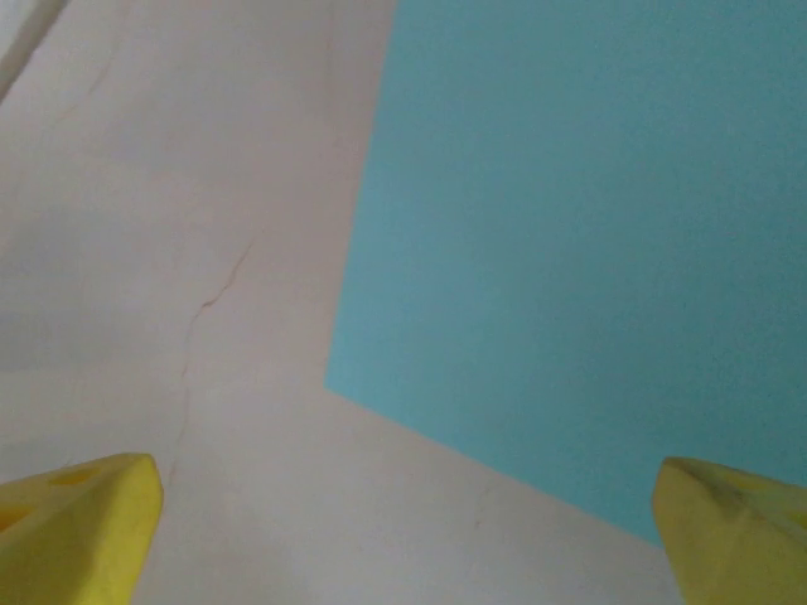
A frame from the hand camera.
How far forward, along the gripper's axis, is the blue paper at column 573, row 303 from the tips of the jaws? A rough figure will do. Answer: Around 65 millimetres forward.
Should the TCP slide left or right to align with the blue paper at column 573, row 303? Answer: Easy: right.
What vertical correction in the tool frame aligns the tool tip with the blue paper at column 573, row 303? A rough figure will do. Answer: A correction of 5 millimetres up.
